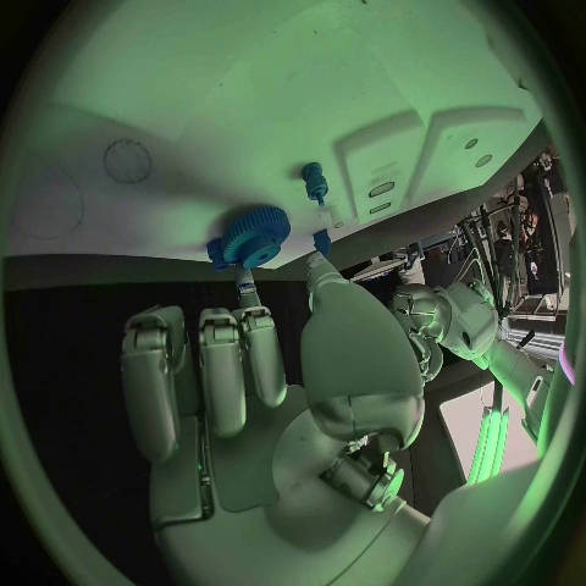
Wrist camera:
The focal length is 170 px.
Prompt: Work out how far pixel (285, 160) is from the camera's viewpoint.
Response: Somewhere near 8.2 centimetres.

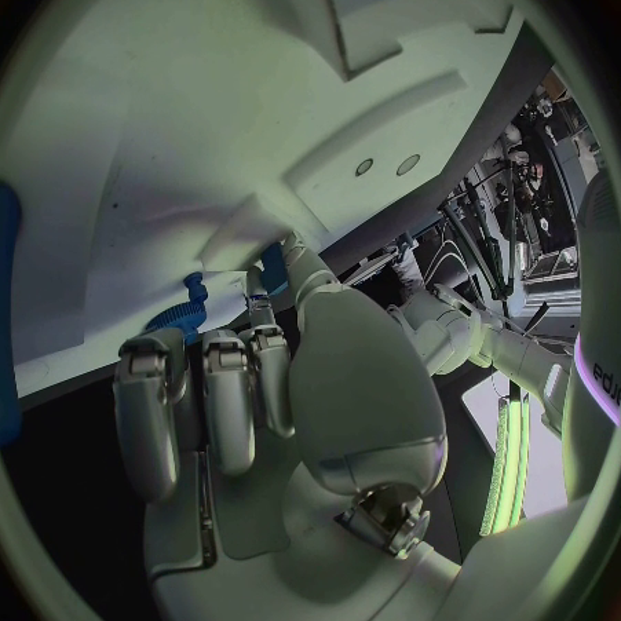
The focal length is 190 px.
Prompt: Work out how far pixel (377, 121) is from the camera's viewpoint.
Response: Somewhere near 7.2 centimetres.

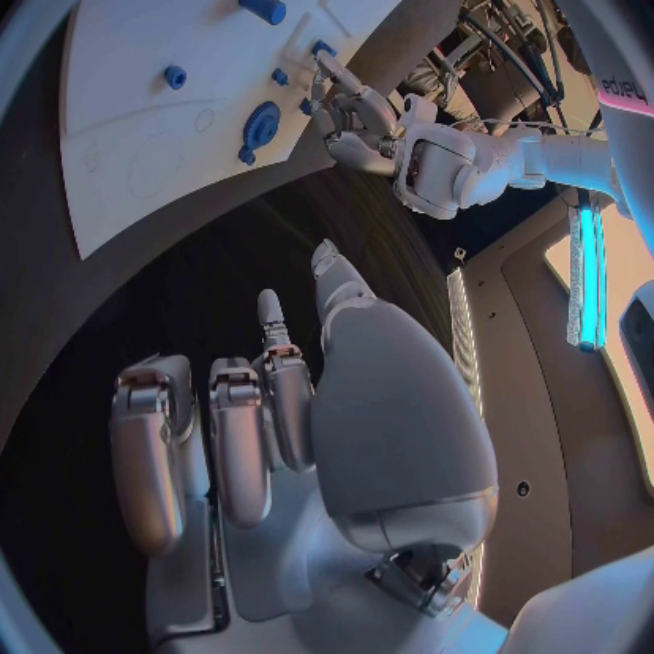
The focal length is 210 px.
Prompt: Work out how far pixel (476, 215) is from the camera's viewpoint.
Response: Somewhere near 230.4 centimetres.

